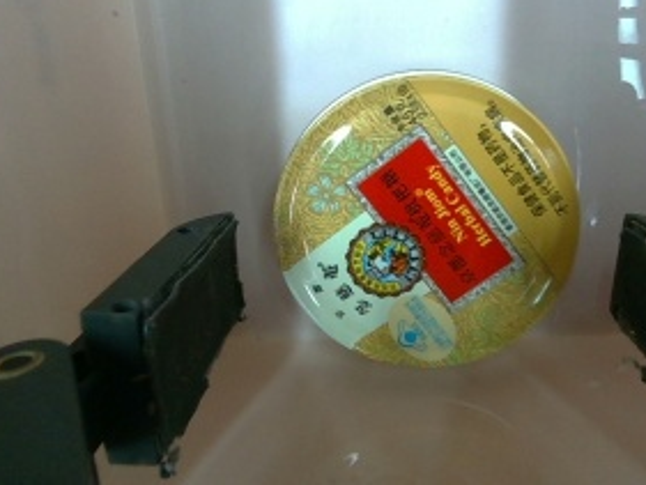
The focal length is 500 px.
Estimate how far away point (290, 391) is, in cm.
12.7
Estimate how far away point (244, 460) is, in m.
0.108
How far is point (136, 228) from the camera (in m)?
0.140
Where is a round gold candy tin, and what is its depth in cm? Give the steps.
Pixel: (426, 208)
Opposite edges: (276, 236), (578, 202)
Size in the image = sqrt((578 - 276)^2 + (236 - 202)^2) = 304 px
True size: about 6.9 cm
Distance from the camera = focal length * true size / size in the image = 500 * 6.9 / 304 = 11.3 cm
